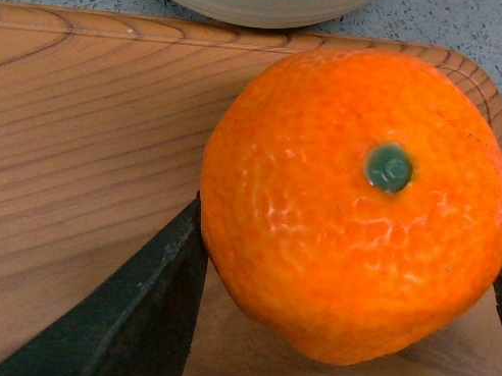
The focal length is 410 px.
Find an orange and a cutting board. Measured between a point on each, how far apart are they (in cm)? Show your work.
Orange: pixel (354, 267), depth ≈ 6.7 cm
Cutting board: pixel (103, 104), depth ≈ 13.7 cm
Offset in the image plane ≈ 8.4 cm
Depth offset = 13.7 - 6.7 = 7.0 cm
Total distance = √(offset in the image plane² + depth offset²) = √(8.4² + 7.0²) = 10.9 cm
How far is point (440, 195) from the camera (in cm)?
7.1
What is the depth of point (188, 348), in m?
0.088
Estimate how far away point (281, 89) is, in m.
0.081
